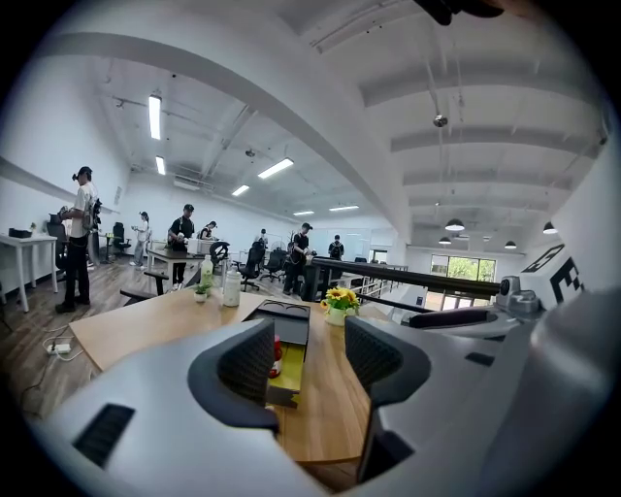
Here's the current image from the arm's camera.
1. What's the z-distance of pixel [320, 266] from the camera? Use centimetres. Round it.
141 cm.
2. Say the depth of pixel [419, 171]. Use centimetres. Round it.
331 cm.
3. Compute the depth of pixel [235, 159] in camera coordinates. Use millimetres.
3687 mm.
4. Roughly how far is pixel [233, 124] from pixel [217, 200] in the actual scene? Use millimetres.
3283 mm.
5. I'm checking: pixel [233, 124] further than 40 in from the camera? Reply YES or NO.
YES.
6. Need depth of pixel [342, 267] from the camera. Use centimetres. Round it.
122 cm.
